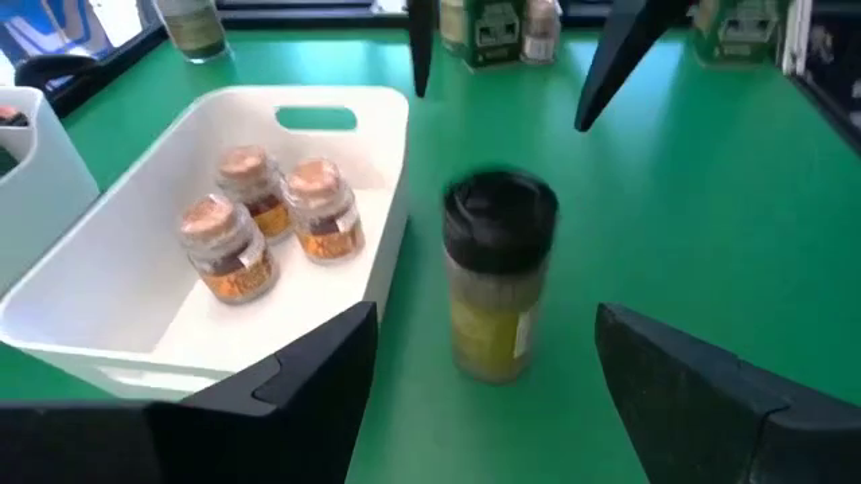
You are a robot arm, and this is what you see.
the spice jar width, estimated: 38 millimeters.
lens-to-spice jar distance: 160 millimeters.
